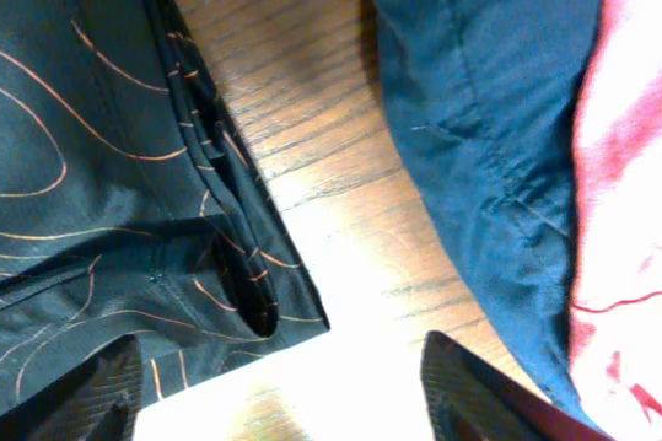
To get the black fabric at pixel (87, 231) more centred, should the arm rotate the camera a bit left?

Yes.

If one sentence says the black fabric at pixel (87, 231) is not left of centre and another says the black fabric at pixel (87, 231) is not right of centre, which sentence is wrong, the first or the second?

The first.

